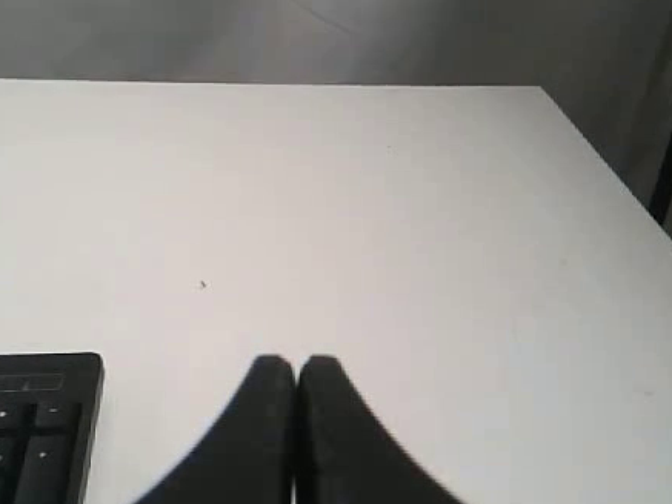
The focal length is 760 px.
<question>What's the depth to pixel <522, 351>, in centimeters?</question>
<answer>40.1 cm</answer>
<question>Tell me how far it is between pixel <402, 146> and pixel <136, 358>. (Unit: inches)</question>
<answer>11.5 in</answer>
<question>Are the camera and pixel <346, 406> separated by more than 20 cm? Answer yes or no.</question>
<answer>no</answer>
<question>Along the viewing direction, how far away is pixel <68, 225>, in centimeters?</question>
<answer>46.3 cm</answer>
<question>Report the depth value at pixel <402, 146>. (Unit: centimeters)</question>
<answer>58.4 cm</answer>
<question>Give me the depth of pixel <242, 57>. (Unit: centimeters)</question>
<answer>87.0 cm</answer>
